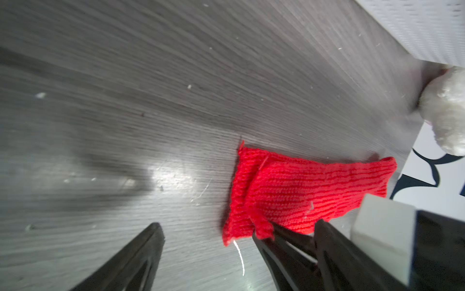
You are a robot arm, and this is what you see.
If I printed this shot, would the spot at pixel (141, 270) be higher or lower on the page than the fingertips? Lower
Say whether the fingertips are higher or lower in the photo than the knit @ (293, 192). Lower
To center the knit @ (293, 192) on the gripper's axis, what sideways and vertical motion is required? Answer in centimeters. Right 6.3 cm; down 3.9 cm
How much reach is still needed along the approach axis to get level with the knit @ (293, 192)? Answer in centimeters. 7.2 cm
